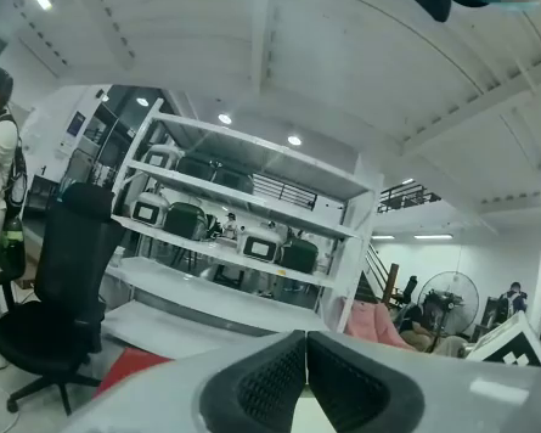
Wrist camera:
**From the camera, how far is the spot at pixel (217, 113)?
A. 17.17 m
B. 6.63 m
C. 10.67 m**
B.

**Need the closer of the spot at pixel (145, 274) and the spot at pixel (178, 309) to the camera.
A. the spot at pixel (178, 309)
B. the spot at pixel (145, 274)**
B.

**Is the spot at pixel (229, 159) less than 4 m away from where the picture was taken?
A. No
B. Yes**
B.

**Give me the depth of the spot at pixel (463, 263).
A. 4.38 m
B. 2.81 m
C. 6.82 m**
B.

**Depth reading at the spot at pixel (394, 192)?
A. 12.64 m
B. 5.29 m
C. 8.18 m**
B.

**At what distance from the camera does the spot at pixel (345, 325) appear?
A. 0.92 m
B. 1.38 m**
B.

